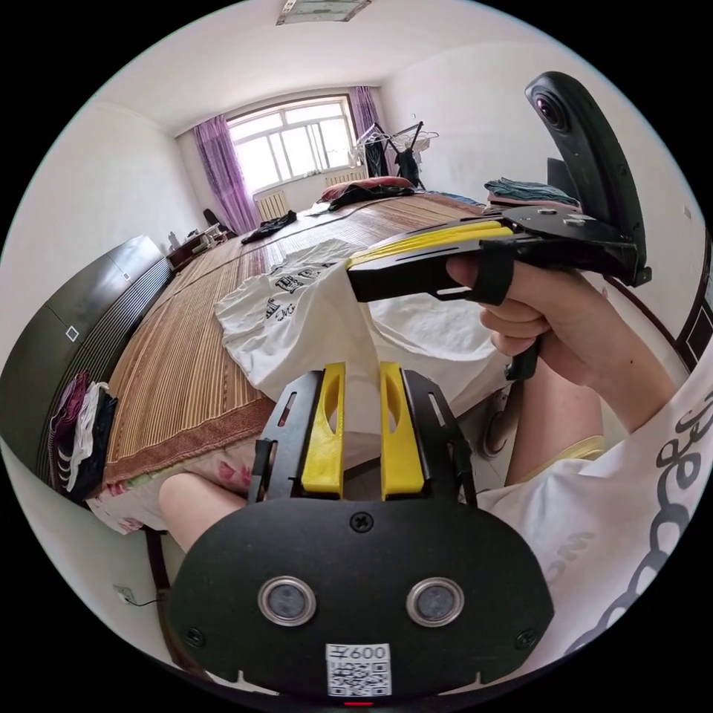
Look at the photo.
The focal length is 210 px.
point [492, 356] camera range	0.50 metres
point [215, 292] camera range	1.13 metres
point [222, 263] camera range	1.58 metres
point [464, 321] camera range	0.56 metres
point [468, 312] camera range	0.58 metres
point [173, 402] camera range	0.58 metres
